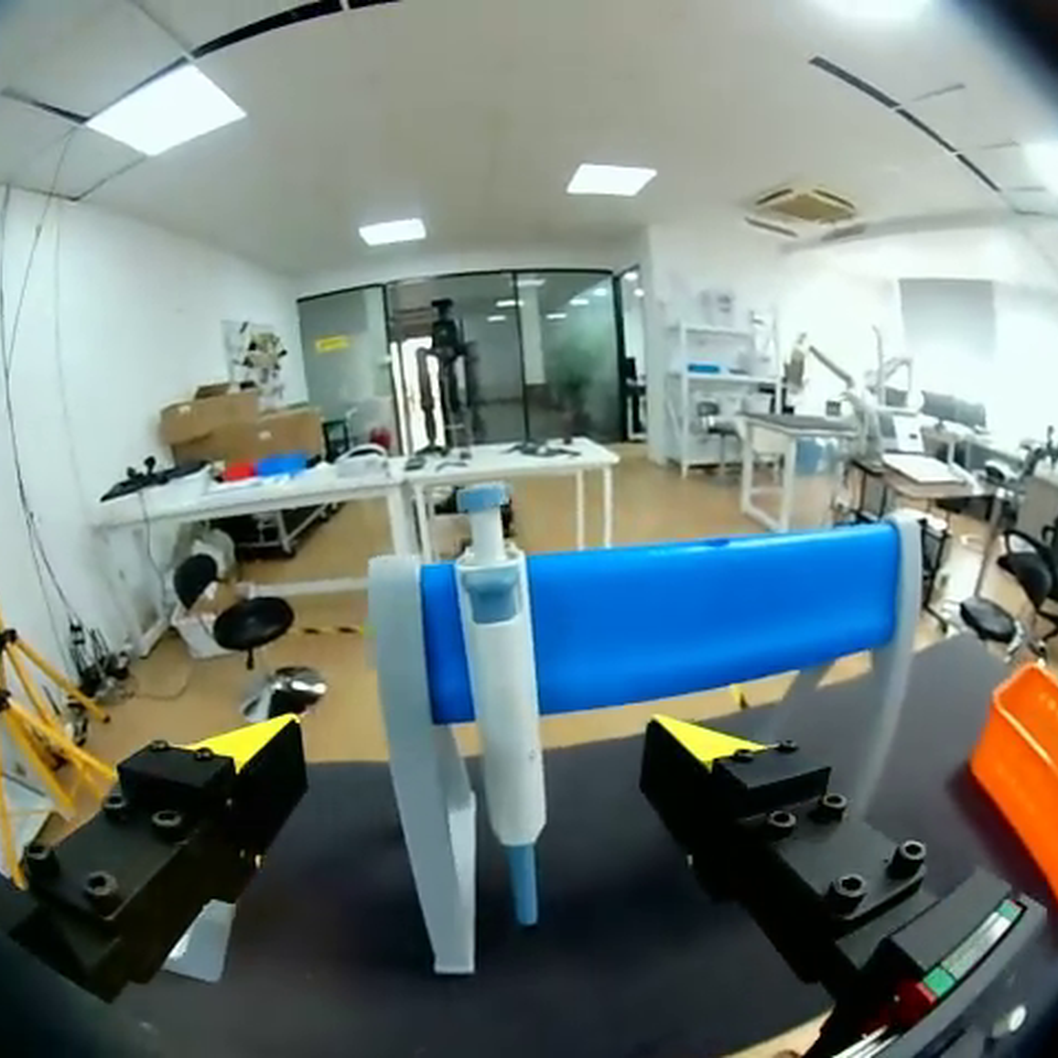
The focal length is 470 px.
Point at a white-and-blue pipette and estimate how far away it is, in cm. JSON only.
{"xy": [508, 706], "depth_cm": 16.0}
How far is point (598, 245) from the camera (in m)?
4.614
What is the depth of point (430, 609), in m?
0.187
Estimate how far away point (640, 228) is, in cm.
381.7
